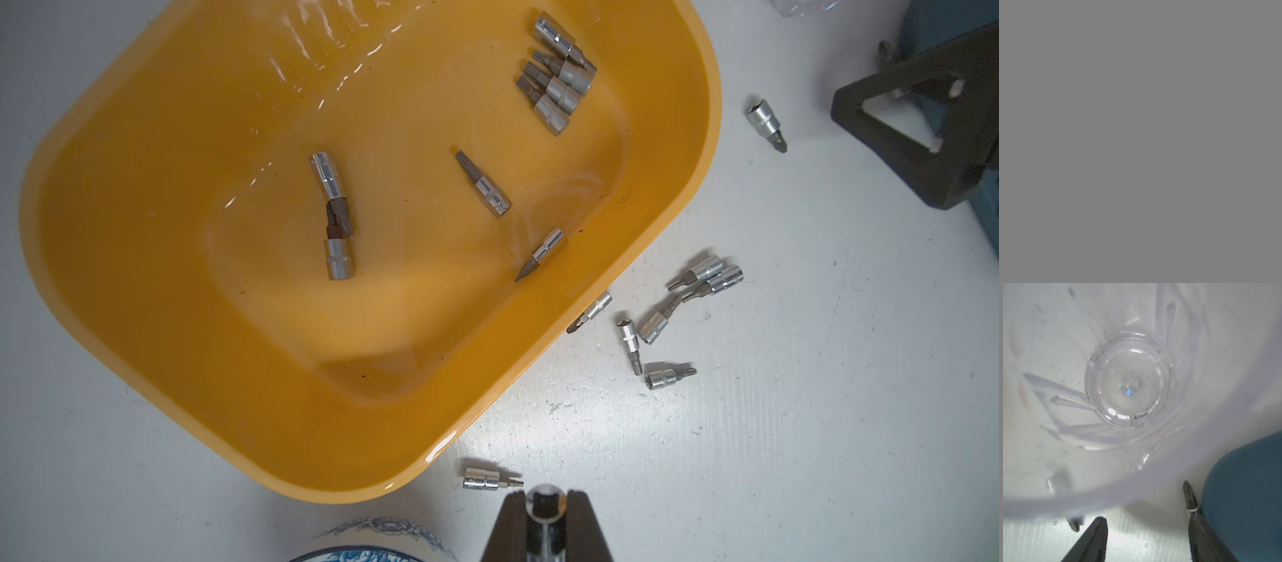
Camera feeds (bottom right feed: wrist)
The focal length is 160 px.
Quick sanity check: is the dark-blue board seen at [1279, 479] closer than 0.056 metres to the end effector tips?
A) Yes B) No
B
